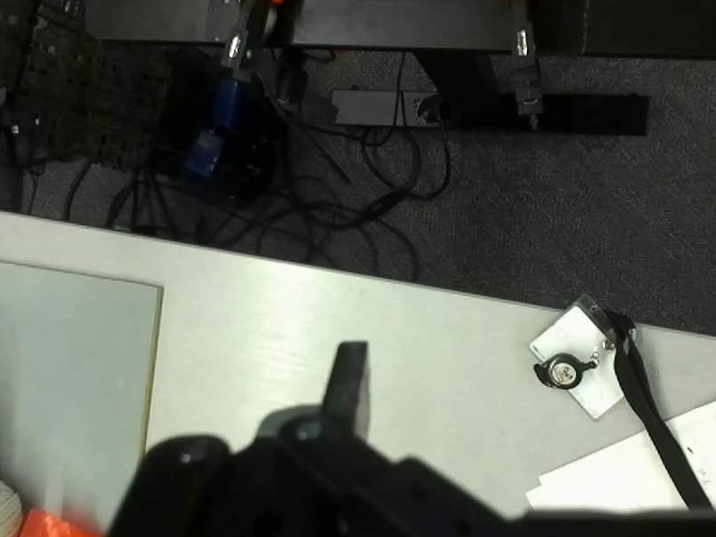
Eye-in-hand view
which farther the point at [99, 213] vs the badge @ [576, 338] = point at [99, 213]
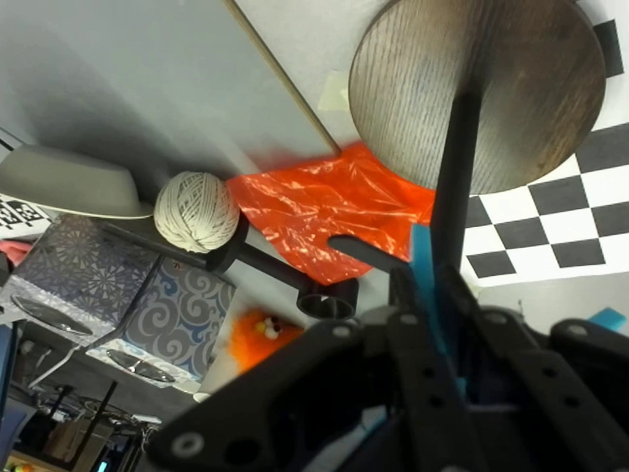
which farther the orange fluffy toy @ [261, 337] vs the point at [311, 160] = orange fluffy toy @ [261, 337]
